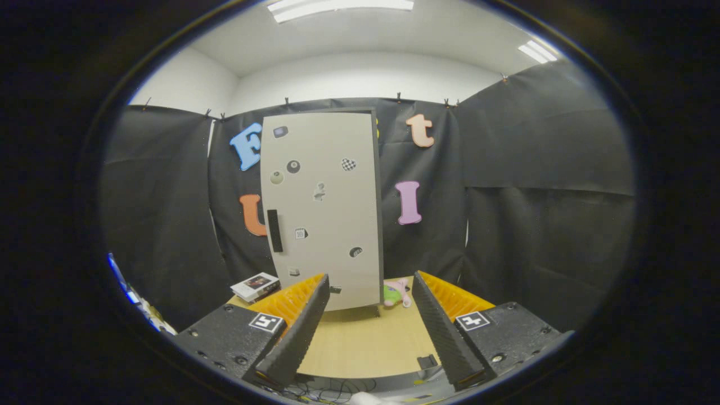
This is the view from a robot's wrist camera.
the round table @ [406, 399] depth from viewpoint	round table not visible
distance from camera to the spot at pixel [440, 142]	1.26 metres
wooden table position in the image	[365, 343]
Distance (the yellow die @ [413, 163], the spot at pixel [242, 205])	no yellow die visible
foreground pick, the spot at pixel [403, 323] vs the spot at pixel [390, 164]	the spot at pixel [403, 323]
